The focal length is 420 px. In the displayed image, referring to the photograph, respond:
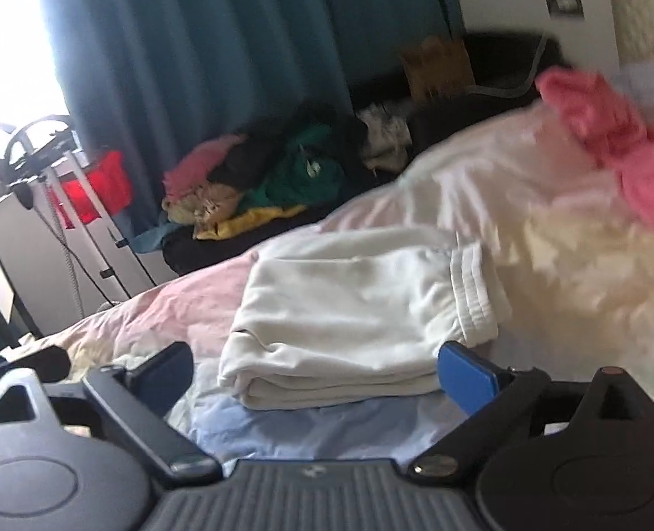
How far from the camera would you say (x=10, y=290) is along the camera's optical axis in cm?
129.5

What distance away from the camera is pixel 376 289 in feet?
1.797

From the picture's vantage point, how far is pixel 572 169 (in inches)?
24.94

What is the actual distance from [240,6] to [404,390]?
164.7 centimetres

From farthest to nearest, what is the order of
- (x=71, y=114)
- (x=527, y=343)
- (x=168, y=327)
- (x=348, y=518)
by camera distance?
(x=71, y=114), (x=168, y=327), (x=527, y=343), (x=348, y=518)

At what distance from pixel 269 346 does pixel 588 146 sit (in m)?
0.664

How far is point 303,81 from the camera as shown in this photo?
1701mm

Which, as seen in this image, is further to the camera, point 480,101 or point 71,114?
point 71,114

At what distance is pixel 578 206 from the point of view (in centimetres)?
57.4

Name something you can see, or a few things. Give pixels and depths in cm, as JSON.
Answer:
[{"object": "elastic waistband", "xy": [471, 287], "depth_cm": 44.1}]

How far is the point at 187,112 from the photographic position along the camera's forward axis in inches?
63.86

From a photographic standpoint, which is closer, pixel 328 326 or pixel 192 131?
pixel 328 326

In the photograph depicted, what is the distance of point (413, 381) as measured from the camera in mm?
445

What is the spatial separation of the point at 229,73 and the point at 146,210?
0.688 metres

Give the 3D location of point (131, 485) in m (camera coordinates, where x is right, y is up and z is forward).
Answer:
(-0.028, -0.033, 0.050)

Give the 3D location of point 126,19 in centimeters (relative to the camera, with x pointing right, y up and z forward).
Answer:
(-80.8, 99.3, 132.5)

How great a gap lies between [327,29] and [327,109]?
0.411 m

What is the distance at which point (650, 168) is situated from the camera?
1.732 ft
